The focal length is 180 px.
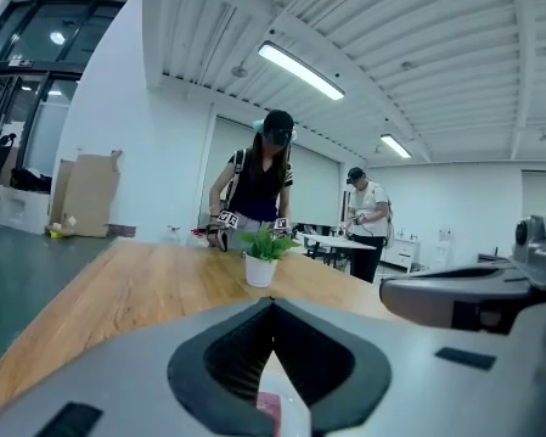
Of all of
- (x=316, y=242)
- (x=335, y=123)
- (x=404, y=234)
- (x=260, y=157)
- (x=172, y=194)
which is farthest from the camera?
(x=404, y=234)

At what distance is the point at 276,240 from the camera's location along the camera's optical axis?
60.5 centimetres

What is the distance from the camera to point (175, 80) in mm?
2461

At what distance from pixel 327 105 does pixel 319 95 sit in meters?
0.296

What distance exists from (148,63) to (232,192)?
8.480 feet

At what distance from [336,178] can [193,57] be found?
4026 mm

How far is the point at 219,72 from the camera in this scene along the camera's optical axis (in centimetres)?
228.6

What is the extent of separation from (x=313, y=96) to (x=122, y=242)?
3.176 metres

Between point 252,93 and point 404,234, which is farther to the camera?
point 404,234

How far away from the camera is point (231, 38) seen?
159.5 cm

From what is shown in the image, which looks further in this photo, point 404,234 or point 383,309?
point 404,234

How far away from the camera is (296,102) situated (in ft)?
9.492

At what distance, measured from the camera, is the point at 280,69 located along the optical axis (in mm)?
2110

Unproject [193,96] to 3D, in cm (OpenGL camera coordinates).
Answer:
(-137.6, 209.9, -265.3)

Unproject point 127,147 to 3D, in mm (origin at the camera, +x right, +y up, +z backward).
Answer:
(-2290, 1079, -2301)

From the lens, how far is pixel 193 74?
2.366m

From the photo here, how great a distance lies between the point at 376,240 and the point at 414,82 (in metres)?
2.175

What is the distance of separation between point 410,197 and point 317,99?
332.4 cm

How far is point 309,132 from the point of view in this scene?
3914mm

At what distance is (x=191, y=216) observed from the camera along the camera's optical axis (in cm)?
291.8

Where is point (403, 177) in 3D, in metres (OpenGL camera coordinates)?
(3.392, 1.041, -4.127)

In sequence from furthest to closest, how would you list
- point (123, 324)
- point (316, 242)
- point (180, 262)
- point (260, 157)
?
point (316, 242)
point (260, 157)
point (180, 262)
point (123, 324)

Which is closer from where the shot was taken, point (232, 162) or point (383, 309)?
point (383, 309)
